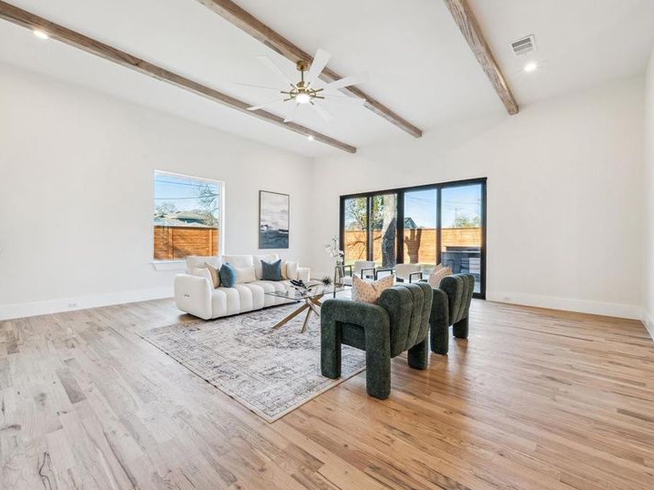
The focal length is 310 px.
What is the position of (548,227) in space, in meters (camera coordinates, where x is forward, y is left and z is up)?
(5.39, -3.73, 0.30)

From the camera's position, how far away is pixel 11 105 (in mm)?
4243

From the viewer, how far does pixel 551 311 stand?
202 inches

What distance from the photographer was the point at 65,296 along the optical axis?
15.5ft

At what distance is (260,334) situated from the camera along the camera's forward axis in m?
3.70

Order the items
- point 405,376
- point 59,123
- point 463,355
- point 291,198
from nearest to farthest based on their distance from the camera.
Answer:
point 405,376 < point 463,355 < point 59,123 < point 291,198

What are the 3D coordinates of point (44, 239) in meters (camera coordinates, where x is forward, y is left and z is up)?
(4.53, 4.25, 0.08)

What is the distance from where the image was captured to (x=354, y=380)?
2.59m

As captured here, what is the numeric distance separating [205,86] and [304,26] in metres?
2.20

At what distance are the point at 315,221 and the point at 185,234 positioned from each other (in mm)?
3633

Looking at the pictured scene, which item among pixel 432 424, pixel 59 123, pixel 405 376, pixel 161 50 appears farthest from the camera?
pixel 59 123

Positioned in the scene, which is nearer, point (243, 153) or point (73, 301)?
point (73, 301)

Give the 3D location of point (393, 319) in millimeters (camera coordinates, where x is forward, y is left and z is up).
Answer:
(2328, -486, -550)

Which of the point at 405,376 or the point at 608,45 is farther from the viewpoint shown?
the point at 608,45

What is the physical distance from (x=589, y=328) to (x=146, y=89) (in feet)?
24.2

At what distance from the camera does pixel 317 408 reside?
7.03 ft

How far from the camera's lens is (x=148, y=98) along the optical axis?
5.27m

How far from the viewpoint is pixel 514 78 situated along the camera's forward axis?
4709mm

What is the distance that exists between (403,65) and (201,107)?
3606 mm

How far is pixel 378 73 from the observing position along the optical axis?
174 inches

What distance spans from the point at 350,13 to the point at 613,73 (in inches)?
162

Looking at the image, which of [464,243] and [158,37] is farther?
[464,243]

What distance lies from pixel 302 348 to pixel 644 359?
3.34 meters
